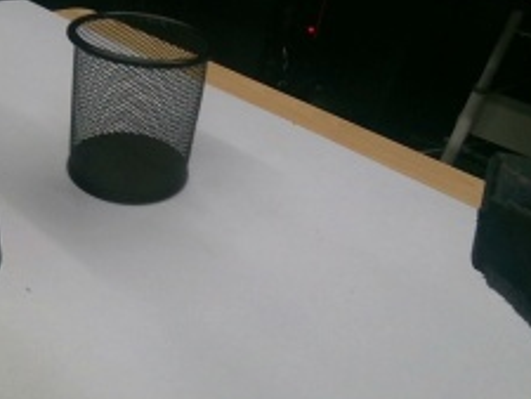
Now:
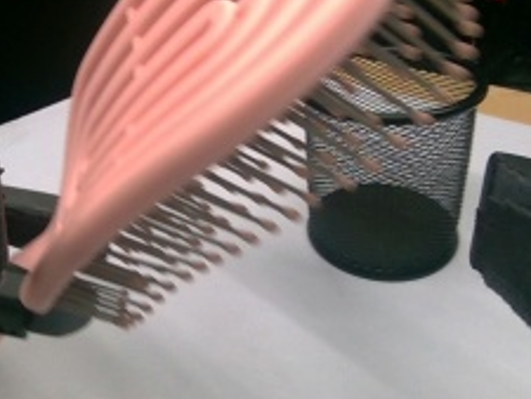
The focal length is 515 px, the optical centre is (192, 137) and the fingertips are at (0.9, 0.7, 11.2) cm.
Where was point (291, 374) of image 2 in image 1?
[15, 260]
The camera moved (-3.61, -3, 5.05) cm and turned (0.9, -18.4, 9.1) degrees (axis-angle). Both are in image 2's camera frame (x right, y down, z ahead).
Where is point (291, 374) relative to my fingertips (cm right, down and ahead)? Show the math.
Match in image 1: (15, 260)
Lens distortion: small
Corrected for the turn = (15, 260) rotated by (-0.9, 18.4, -9.1) degrees = (207, 275)
Shift in y = 275 - 374 = -99 px
Pixels from centre = 275 - 137 = 138 px
Depth = (focal length * move down - pixels from centre * move ahead) / shift = (515 * (-3) - 138 * 5.05) / (-99) = (-1545 - 696.9) / (-99) = -2241.9 / (-99) = 22.6 cm
Right of the camera = (x - centre x) * depth / focal length = (291 - 192) * 22.6 / 515 = 4.3 cm
Down from the camera = (y - centre y) * depth / focal length = (374 - 137) * 22.6 / 515 = 10.4 cm
Offset = (right, down, depth) - fingertips = (4.3, 10.4, 22.6) - (0.9, 0.7, 11.2) = (3.4, 9.7, 11.4) cm
Would the fingertips close on that exact spot? no
